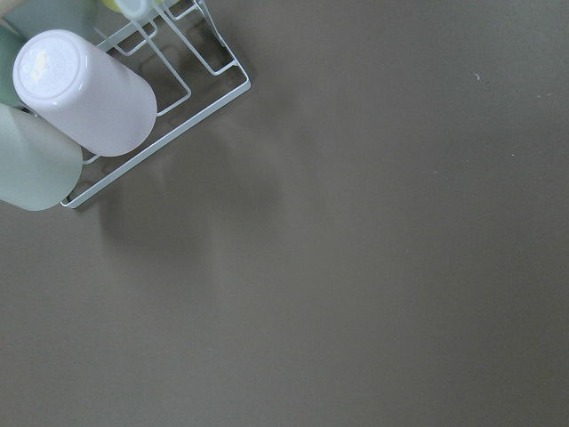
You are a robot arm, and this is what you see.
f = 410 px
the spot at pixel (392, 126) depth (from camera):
40.7 centimeters
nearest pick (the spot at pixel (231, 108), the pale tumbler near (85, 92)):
the pale tumbler near (85, 92)
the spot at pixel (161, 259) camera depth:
41.0 centimeters
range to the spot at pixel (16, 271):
42.2 centimeters
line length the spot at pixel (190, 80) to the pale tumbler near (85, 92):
17.7 centimeters
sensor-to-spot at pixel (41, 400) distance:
40.2 centimeters
